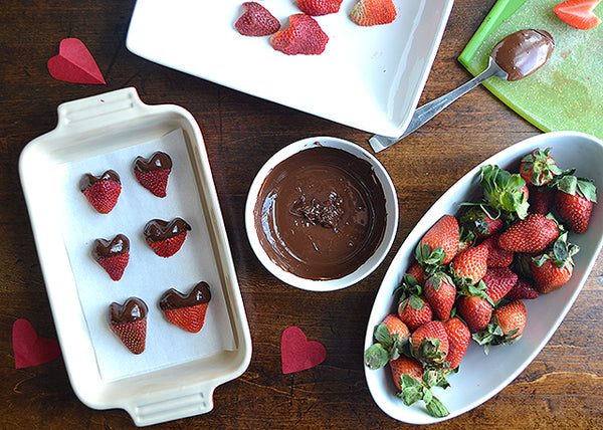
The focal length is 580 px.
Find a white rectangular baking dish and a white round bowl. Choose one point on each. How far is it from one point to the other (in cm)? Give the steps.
White rectangular baking dish: at (58, 277), depth ≈ 45.6 cm
White round bowl: at (360, 269), depth ≈ 45.4 cm
Gap across the image ≈ 23.5 cm
Depth gap = 45.6 − 45.4 = 0.2 cm
Total distance = √(gap across the image² + depth gap²) = √(23.5² + 0.2²) = 23.5 cm
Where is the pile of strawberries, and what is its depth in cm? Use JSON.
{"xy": [481, 273], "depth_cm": 43.9}
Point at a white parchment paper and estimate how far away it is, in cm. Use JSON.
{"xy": [143, 260], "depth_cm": 46.8}
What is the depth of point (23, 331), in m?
0.475
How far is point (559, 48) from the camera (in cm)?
47.6
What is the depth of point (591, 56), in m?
0.475
